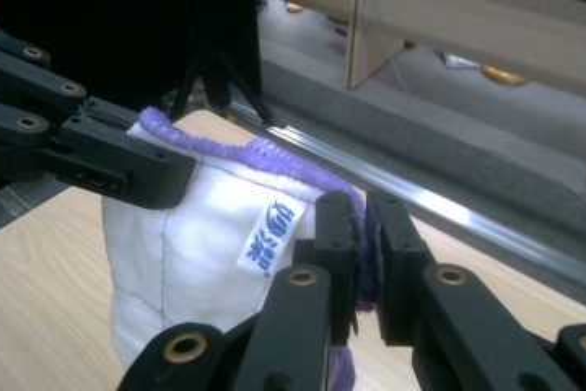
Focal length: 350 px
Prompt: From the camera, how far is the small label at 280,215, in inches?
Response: 5.0 in

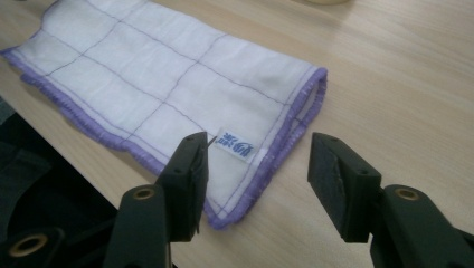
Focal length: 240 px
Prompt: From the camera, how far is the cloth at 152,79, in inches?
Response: 7.8 in

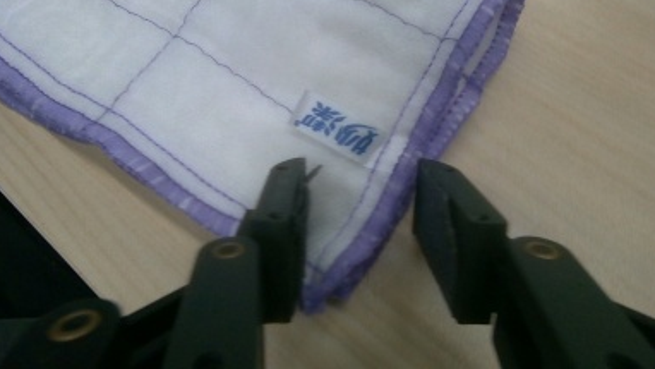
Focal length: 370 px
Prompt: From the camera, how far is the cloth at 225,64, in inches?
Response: 5.0 in

